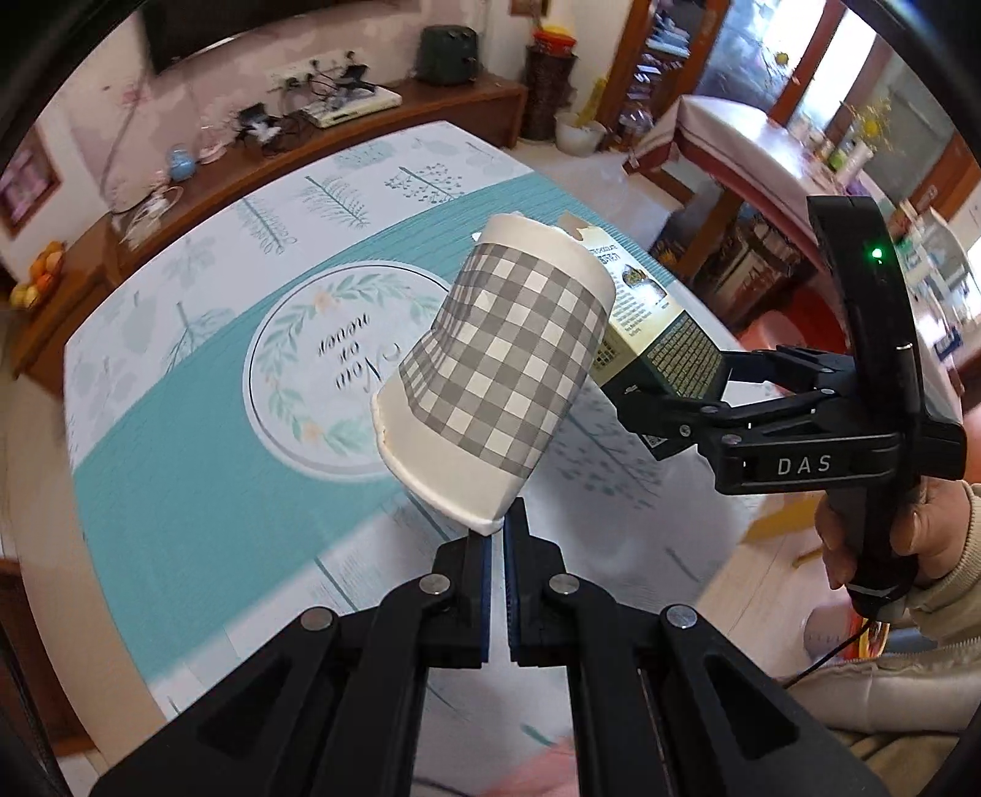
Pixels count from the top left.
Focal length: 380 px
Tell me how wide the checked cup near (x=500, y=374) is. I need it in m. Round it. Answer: 0.05m
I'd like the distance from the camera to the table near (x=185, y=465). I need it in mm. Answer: 232mm
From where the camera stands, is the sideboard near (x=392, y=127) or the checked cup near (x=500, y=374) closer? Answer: the checked cup
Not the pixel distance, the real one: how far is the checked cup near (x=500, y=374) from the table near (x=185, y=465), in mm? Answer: 287mm
